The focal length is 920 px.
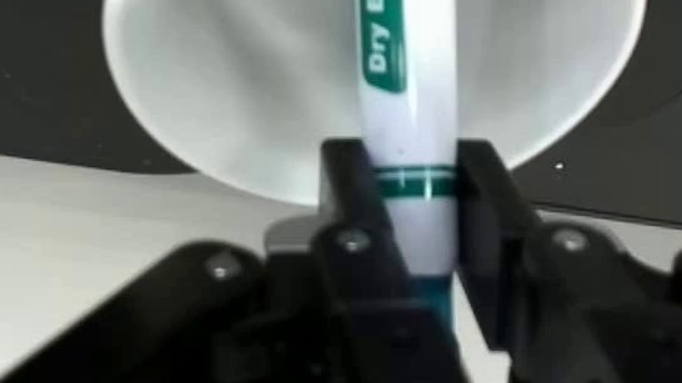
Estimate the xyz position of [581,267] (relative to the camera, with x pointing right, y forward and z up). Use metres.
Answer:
(0.031, 0.126, -0.010)

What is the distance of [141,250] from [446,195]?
25.8cm

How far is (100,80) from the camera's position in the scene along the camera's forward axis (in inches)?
11.55

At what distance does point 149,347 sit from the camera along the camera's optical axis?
4.05 inches

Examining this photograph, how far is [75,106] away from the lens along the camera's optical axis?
0.989 feet

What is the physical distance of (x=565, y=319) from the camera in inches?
4.49

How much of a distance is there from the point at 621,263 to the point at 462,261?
36 mm

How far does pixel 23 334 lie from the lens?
378mm

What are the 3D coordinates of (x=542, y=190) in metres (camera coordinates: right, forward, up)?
(0.075, 0.359, 0.001)

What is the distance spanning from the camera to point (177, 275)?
0.384ft

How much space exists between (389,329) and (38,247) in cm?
31.9

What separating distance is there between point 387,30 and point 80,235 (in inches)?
10.45

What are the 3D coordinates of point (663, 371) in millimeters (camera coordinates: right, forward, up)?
(32, 100, -18)

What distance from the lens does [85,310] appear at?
0.388m

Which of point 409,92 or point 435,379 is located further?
point 409,92

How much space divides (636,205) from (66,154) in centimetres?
21.7

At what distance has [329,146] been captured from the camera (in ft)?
0.536

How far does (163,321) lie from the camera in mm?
108

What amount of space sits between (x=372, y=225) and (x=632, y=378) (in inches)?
1.81
